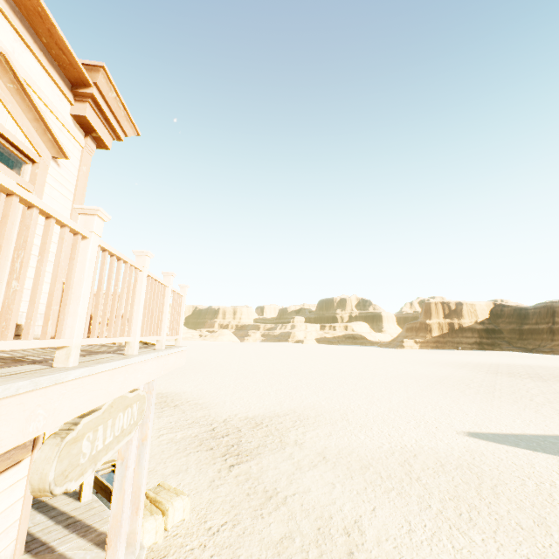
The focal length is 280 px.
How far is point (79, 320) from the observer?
179 cm

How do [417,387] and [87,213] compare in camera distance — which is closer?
[87,213]

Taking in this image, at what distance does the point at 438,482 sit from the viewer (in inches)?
286

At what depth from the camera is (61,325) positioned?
168 cm

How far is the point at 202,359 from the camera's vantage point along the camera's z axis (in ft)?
129

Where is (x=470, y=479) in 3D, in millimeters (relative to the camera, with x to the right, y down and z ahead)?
(5086, 5342, 7449)

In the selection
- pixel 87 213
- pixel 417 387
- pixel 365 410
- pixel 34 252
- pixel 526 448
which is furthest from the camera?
pixel 417 387

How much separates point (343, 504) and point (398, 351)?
75149mm

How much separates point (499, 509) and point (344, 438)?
4.78 meters

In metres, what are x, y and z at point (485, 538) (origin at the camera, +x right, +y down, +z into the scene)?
(3.88, 4.88, 5.27)

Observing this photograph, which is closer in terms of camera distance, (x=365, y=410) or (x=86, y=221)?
(x=86, y=221)

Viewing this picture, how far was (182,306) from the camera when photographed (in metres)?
4.84

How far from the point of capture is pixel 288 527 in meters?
5.42

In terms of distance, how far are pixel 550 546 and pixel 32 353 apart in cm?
878

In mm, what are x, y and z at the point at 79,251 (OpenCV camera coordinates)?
(-1291, -183, 1800)

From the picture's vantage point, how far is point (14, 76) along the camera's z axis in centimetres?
338

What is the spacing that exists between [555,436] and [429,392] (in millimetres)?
8448

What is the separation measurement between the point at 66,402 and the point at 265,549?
5252 millimetres

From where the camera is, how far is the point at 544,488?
23.3ft

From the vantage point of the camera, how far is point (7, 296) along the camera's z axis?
12.0 feet

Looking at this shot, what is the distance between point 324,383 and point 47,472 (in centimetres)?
2219

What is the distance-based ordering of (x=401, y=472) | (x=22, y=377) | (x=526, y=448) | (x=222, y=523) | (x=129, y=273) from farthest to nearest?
(x=526, y=448) > (x=401, y=472) > (x=222, y=523) > (x=129, y=273) > (x=22, y=377)

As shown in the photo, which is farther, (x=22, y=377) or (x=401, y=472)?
(x=401, y=472)
